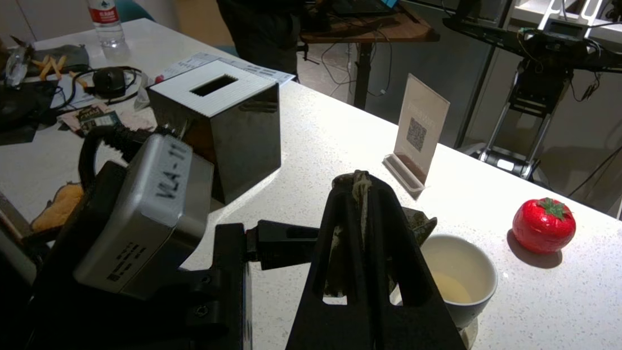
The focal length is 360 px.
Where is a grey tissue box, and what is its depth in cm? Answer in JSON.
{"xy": [217, 124], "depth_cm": 47.8}
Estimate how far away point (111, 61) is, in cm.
93.1
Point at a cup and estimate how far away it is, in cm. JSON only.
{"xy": [479, 267], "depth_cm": 38.8}
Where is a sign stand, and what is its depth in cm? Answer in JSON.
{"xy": [420, 129], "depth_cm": 58.5}
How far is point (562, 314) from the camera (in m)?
0.451
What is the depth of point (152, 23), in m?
1.135
